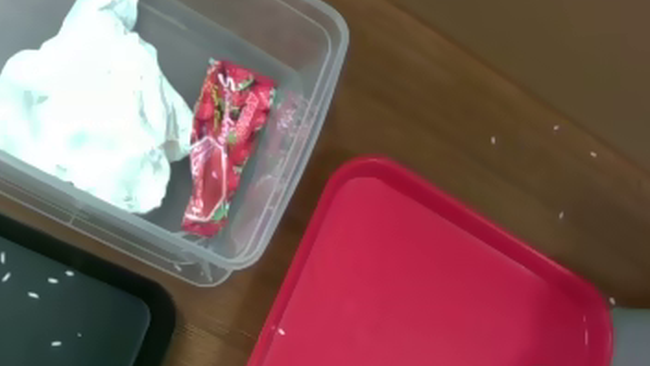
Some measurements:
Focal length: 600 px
Check: the point at x=192, y=263 nearer than 250 mm to camera? Yes or no?
no
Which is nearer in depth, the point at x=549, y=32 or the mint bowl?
I don't see a mint bowl.
Where in the image do you see the tub, and how far from the camera (in millimeters)?
x=322, y=30, 400 mm
Find a napkin and give the pixel.
x=82, y=104
